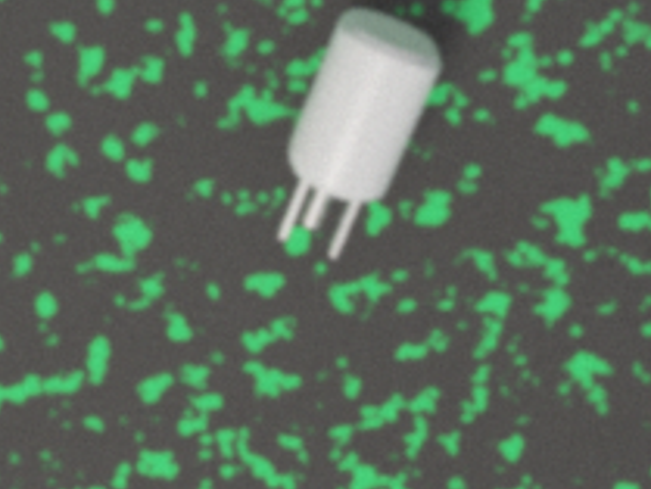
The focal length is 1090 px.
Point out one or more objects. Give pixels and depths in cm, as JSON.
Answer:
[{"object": "plug", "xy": [359, 116], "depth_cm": 23.7}]

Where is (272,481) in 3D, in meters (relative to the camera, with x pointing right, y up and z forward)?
(-0.015, -0.067, 0.317)

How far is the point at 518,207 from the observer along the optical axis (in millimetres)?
280

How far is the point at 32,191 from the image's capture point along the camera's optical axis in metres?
0.281

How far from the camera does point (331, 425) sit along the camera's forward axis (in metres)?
0.309

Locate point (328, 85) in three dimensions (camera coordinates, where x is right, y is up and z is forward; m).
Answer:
(0.001, 0.035, 0.239)

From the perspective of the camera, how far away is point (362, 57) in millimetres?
233

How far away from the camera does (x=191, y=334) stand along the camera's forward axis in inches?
11.72

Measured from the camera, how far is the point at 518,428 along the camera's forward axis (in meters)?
0.308

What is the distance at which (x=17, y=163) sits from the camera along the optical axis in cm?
27.8

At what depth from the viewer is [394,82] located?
9.19 inches
